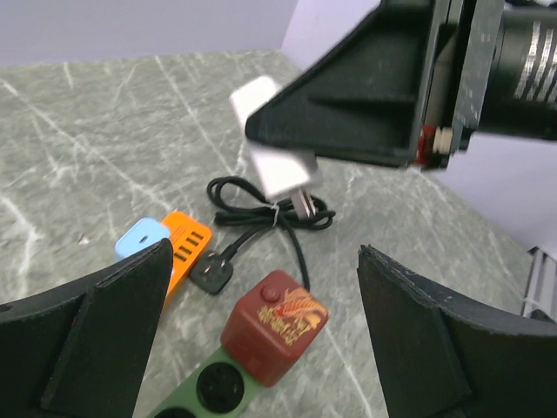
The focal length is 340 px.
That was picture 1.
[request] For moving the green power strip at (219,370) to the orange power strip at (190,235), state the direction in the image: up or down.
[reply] Up.
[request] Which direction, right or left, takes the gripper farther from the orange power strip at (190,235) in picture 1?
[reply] Right.
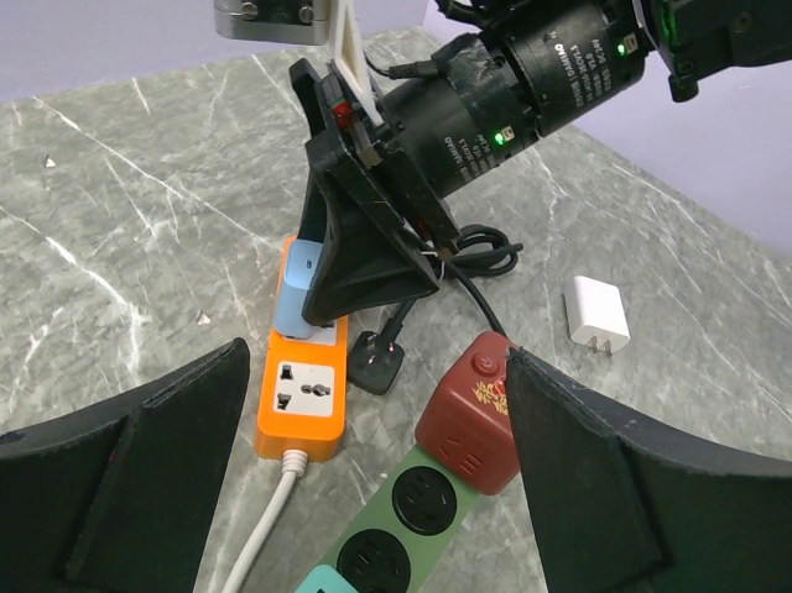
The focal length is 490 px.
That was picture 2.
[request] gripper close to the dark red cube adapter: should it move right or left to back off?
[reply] Left.
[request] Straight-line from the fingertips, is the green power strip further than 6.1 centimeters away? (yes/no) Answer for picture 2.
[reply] Yes.
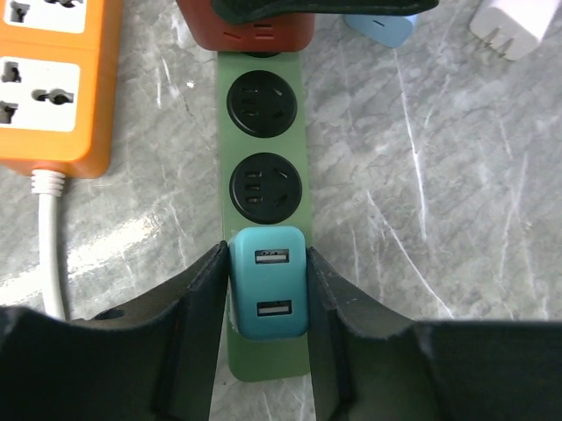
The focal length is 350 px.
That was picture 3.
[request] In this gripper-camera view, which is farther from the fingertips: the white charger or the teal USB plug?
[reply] The white charger.
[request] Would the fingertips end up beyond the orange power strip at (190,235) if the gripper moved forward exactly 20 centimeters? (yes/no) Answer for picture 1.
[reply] Yes.
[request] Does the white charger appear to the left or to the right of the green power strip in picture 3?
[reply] Right.
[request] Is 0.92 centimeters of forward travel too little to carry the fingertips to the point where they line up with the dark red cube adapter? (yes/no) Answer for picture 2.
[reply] Yes.
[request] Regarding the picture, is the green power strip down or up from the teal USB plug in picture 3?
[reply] Up.
